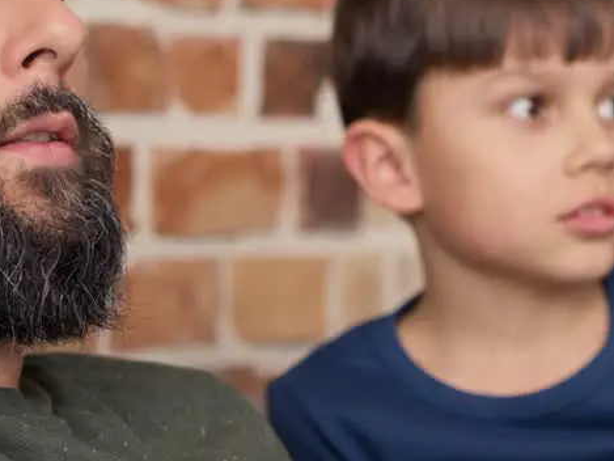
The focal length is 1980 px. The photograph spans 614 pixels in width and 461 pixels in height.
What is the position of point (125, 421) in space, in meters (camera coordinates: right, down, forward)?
(-0.11, 0.12, 1.23)

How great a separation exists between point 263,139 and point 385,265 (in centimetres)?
25

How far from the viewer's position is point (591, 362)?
1578 mm

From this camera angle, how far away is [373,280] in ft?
6.96

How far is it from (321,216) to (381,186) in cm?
35

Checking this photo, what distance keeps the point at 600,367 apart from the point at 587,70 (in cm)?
24

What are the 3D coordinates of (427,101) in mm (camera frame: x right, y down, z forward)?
(99, -106, 1634)

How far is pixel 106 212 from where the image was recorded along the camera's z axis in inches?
46.2

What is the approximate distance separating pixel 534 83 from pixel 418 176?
0.46ft

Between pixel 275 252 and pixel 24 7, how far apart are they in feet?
2.71

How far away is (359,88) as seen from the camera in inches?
66.6

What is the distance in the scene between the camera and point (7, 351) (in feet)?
3.86

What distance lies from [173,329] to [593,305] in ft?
1.38

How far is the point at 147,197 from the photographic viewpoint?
1.82 metres

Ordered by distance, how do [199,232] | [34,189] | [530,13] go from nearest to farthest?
[34,189] < [530,13] < [199,232]

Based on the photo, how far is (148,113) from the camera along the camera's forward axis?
1.83 meters

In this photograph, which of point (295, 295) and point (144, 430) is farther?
point (295, 295)

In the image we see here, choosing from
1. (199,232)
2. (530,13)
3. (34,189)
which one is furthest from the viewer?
(199,232)

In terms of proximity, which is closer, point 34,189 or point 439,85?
point 34,189

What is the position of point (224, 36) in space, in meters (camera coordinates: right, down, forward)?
(-0.08, -0.19, 1.92)

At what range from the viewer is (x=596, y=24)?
1.58 m

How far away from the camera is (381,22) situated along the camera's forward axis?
165 cm
